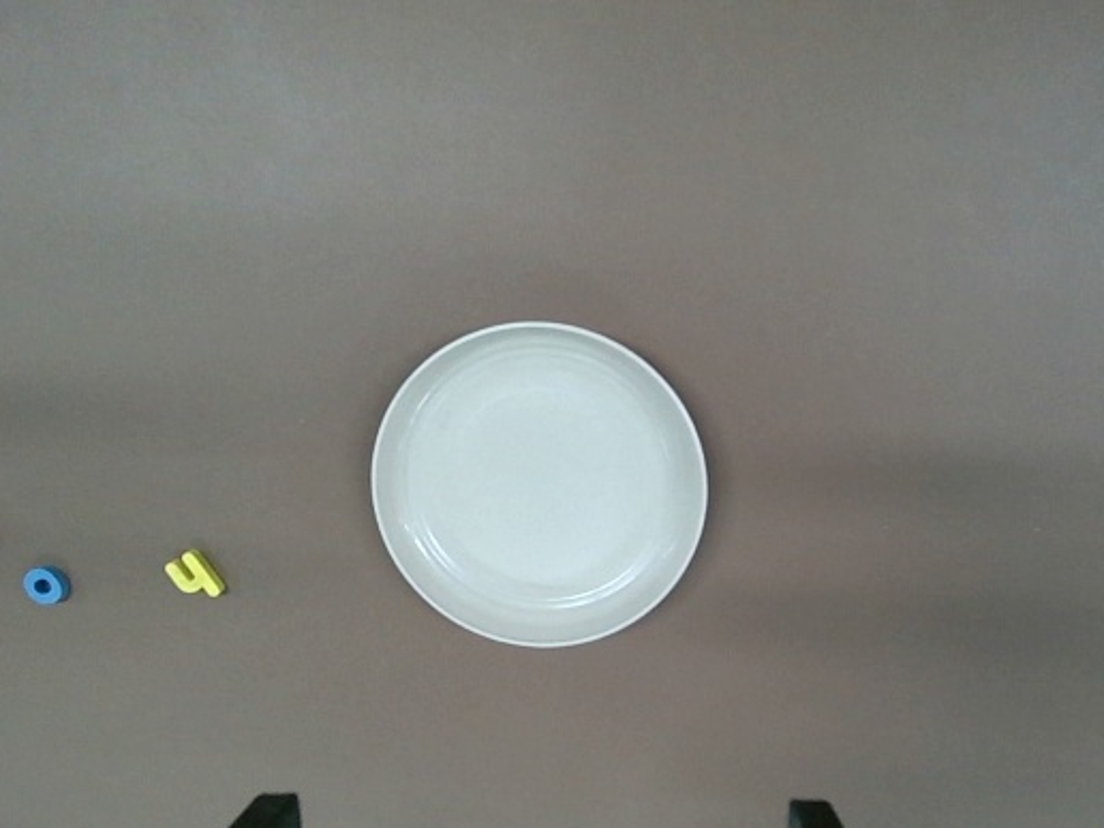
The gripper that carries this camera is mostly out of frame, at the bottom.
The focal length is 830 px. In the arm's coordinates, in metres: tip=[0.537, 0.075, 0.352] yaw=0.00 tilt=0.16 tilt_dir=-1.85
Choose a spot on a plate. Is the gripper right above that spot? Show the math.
Plate: at (542, 465)
Spot straight below the gripper: (609, 457)
Offset right in the picture ~ -0.041 m
Offset up in the picture ~ -0.005 m
Picture right, in the arm's axes = (cos(yaw), sin(yaw)) = (cos(0.00), sin(0.00)) = (1.000, 0.000)
Picture up, in the arm's axes = (-sin(yaw), cos(yaw)) = (0.000, 1.000)
Move = offset right * picture right + offset up * picture up = -0.041 * (1.000, 0.000) + (-0.005) * (0.000, 1.000) = (-0.041, -0.005) m
New position = tip + move = (0.537, 0.075) + (-0.041, -0.005) = (0.496, 0.070) m
Distance to move = sqrt((-0.041)**2 + (-0.005)**2) = 0.041 m
Lined up (within 0.02 m)? 0.041 >= 0.02, so no
